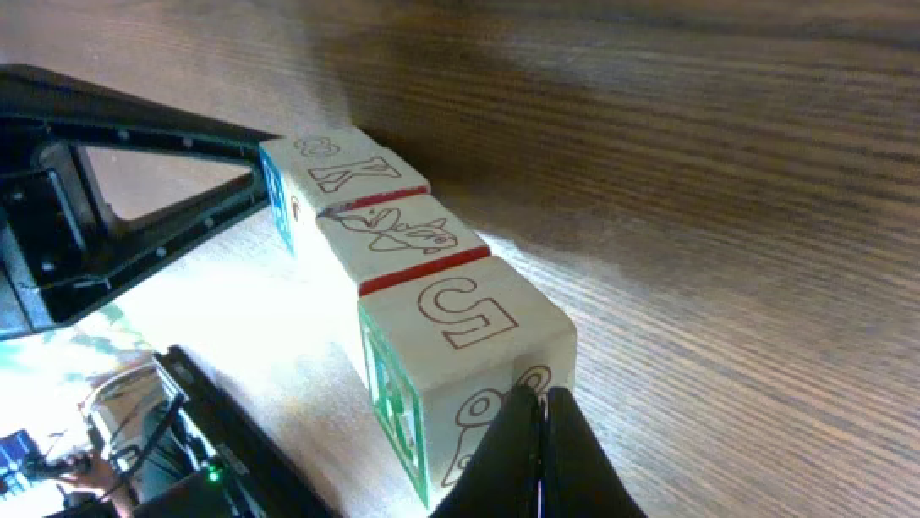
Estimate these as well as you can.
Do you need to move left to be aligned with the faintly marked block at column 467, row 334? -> Yes
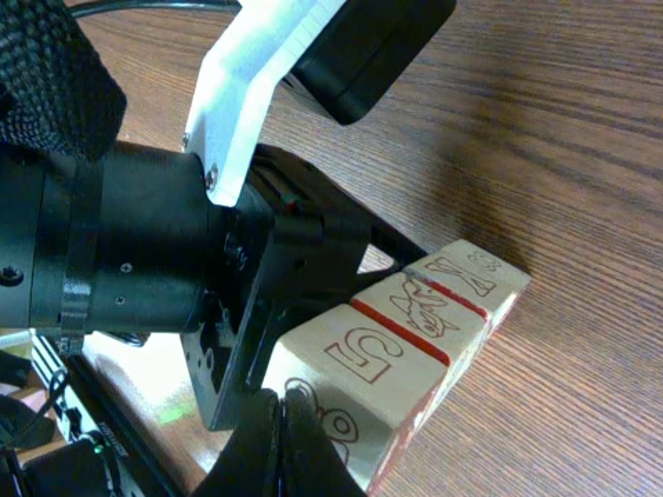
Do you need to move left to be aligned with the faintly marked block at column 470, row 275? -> No
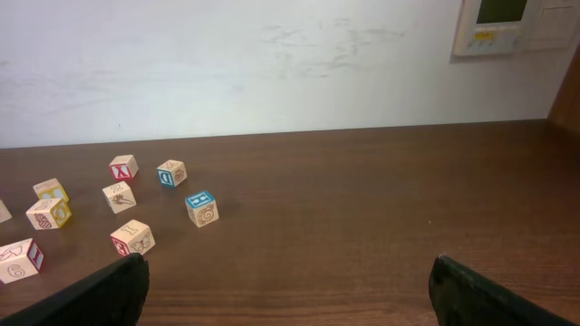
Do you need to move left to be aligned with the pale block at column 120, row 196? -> Yes
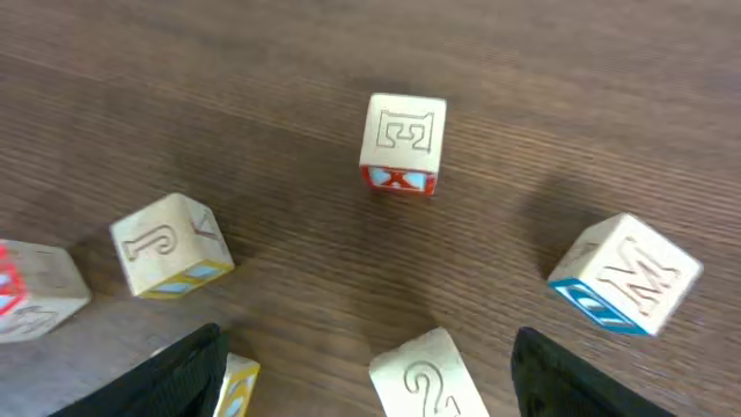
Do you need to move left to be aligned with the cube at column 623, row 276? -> No
